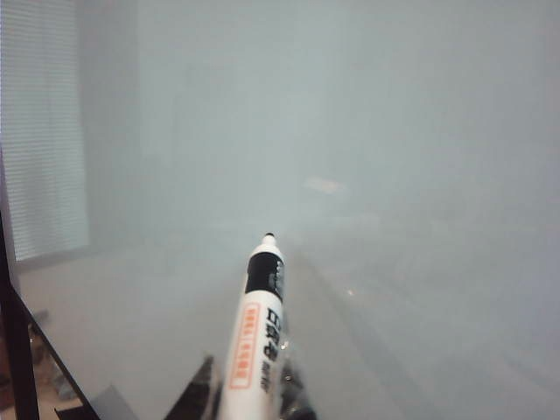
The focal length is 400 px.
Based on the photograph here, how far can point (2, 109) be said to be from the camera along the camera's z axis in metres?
0.493

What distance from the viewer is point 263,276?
0.141 metres

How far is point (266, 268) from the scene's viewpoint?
0.483 feet

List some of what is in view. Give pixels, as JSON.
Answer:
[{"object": "pen", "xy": [256, 324]}]
